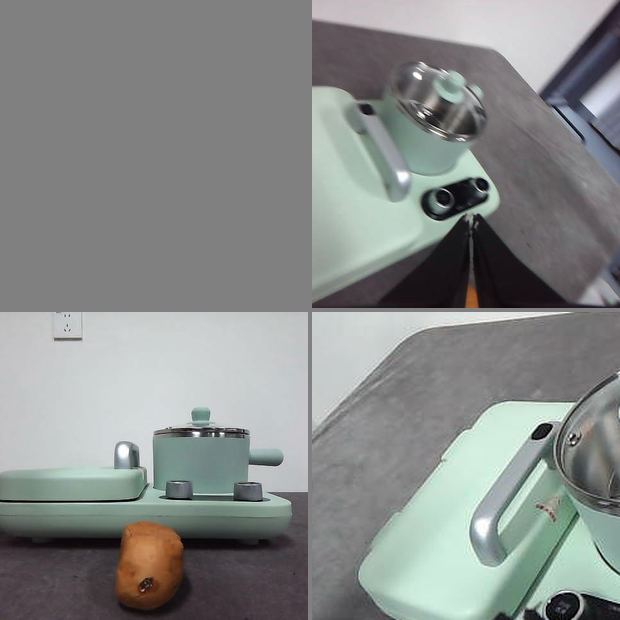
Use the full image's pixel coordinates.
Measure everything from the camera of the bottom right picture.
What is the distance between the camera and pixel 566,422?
approx. 0.44 meters
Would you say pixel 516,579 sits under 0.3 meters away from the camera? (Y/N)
N
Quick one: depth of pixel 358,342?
approx. 1.34 meters
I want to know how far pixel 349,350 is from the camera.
approx. 1.39 meters
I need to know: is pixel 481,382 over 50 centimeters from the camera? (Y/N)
Y
